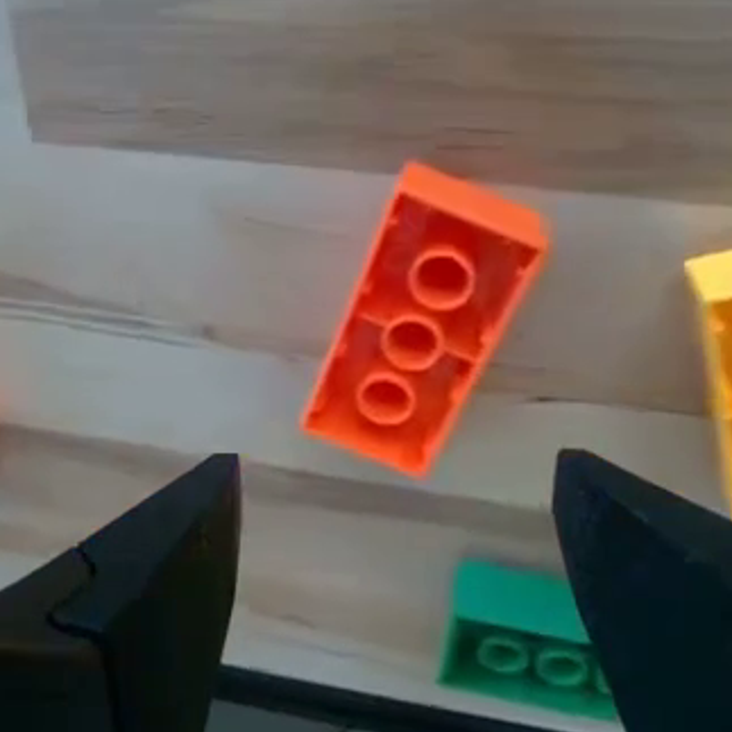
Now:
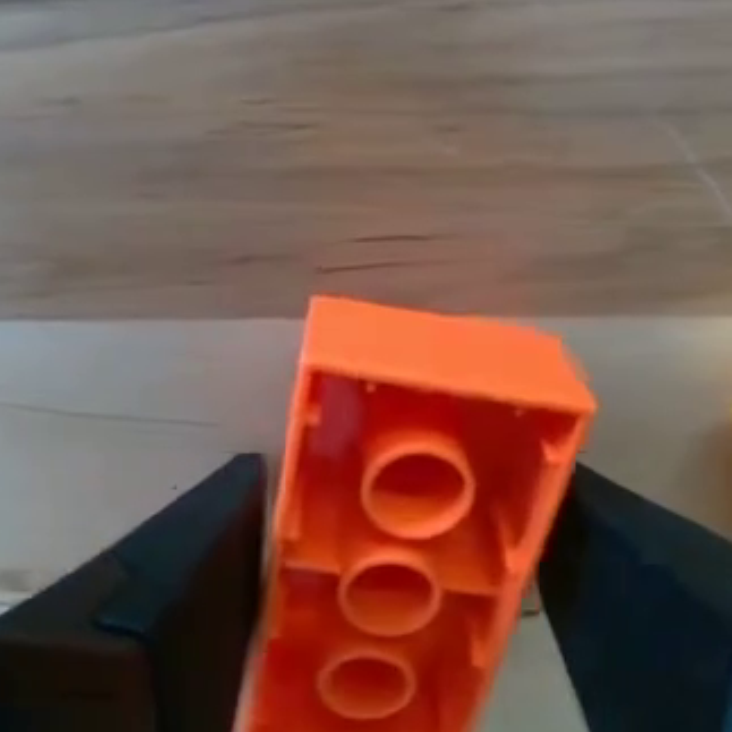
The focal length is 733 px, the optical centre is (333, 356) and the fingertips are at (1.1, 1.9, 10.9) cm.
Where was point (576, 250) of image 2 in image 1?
[590, 149]
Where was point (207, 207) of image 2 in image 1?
[371, 101]
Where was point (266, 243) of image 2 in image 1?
[403, 126]
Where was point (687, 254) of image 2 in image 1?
[661, 160]
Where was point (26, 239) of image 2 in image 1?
[263, 111]
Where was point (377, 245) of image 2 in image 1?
[470, 134]
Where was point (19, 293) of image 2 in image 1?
[251, 145]
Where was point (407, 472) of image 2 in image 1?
[438, 268]
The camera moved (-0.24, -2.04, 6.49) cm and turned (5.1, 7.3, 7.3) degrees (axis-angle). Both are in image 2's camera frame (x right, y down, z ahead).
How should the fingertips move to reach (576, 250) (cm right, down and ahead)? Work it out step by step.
Match in image 1: (590, 149)
Lens distortion: small
With the camera's turn undone = (590, 149) rotated by (-5.1, -7.3, -7.3) degrees = (462, 200)
Disparity in x = 462 - 576 = -114 px
Pixels from centre = 462 - 333 = 129 px
Depth = (focal length · move right - pixels from centre · move ahead) / disparity = (733 · (-0.24) - 129 · 6.49) / (-114) = (-175.92 - 837.21) / (-114) = -1013.13 / (-114) = 8.9 cm
Right of the camera = (x - centre x) · depth / focal length = (576 - 333) · 8.9 / 733 = 3.0 cm
Down from the camera = (y - centre y) · depth / focal length = (250 - 356) · 8.9 / 733 = -1.3 cm
Offset = (right, down, depth) - fingertips = (3.0, -1.3, 8.9) - (1.1, 1.9, 10.9) = (1.9, -3.2, -2.0) cm
If I closed now, would that point be between the fingertips? no
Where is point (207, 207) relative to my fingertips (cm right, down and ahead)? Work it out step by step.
Match in image 1: (371, 101)
Lens distortion: small
With the camera's turn undone = (371, 101) rotated by (-5.1, -7.3, -7.3) degrees = (250, 174)
Disparity in x = 250 - 207 = 43 px
Pixels from centre = 250 - 333 = -83 px
Depth = (focal length · move right - pixels from centre · move ahead) / disparity = (733 · (-0.24) - (-83) · 6.49) / 43 = (-175.92 - (-538.67)) / 43 = 362.75 / 43 = 8.4 cm
Right of the camera = (x - centre x) · depth / focal length = (207 - 333) · 8.4 / 733 = -1.4 cm
Down from the camera = (y - centre y) · depth / focal length = (207 - 356) · 8.4 / 733 = -1.7 cm
Offset = (right, down, depth) - fingertips = (-1.4, -1.7, 8.4) - (1.1, 1.9, 10.9) = (-2.5, -3.6, -2.5) cm
If I closed now, would that point be between the fingertips? no
